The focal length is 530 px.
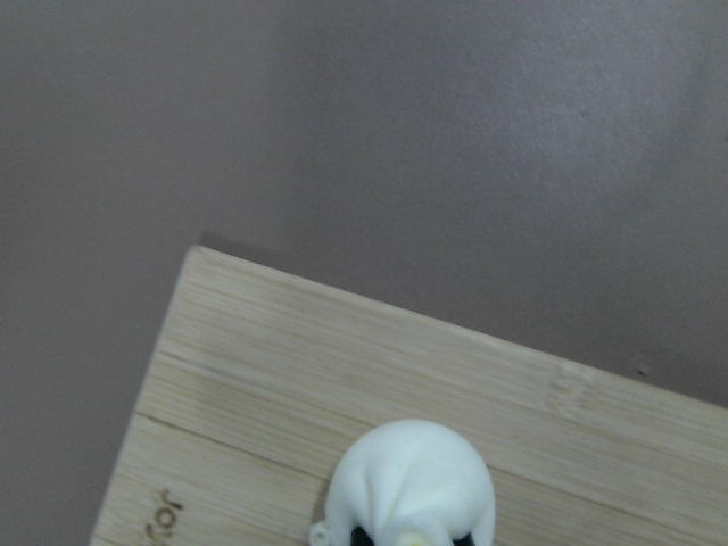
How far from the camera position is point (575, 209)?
0.669 ft

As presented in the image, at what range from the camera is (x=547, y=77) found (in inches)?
8.32

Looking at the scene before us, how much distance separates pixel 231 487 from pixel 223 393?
0.106 feet

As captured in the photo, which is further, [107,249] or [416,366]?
[107,249]

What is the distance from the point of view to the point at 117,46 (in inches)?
8.98

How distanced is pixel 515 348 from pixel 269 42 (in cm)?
16.0

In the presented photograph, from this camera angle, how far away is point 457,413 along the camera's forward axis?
0.181m

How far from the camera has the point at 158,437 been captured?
0.187 meters

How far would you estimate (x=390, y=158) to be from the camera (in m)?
0.212

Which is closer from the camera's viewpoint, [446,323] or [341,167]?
[446,323]

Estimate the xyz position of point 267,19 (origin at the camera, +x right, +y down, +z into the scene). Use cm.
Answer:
(-4.2, -10.7, 22.4)

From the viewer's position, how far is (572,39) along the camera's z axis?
8.36 inches

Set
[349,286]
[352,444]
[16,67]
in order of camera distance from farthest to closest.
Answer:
[16,67], [349,286], [352,444]

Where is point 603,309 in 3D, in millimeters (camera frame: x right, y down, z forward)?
(90, 15, 198)

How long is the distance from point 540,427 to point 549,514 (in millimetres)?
28

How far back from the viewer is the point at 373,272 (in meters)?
0.207

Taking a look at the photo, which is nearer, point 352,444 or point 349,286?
point 352,444

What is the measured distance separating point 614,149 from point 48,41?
245mm

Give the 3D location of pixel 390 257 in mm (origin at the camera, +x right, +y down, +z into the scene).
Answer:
(10, -5, 207)

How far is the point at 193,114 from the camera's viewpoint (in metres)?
0.222

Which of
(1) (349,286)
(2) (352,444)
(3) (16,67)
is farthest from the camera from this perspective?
(3) (16,67)

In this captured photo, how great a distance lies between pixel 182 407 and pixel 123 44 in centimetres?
15.8

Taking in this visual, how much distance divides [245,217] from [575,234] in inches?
5.14
